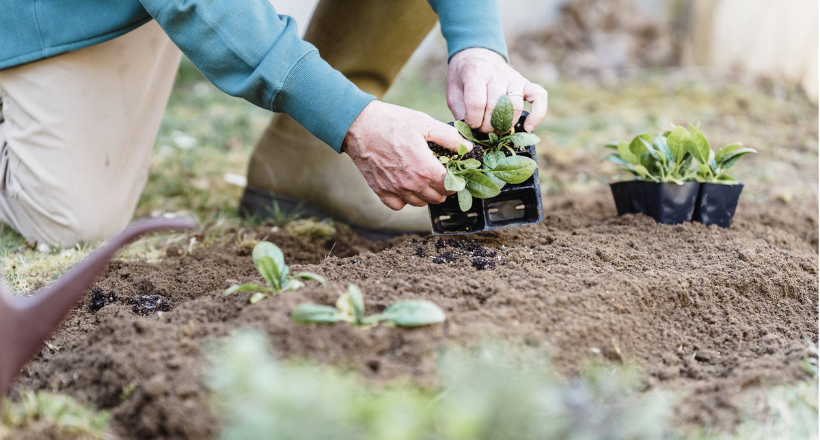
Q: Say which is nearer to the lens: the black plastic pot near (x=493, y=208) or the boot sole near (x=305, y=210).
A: It's the black plastic pot.
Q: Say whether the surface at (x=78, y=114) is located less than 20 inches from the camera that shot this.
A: no
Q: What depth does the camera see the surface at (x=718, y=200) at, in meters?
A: Roughly 0.908 meters.
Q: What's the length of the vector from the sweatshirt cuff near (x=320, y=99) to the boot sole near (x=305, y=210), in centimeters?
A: ~36.9 centimeters
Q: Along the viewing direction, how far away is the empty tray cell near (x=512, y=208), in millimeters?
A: Close to 874 millimeters.
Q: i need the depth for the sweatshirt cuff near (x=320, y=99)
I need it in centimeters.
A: The camera is 76.4 centimeters from the sweatshirt cuff near (x=320, y=99).
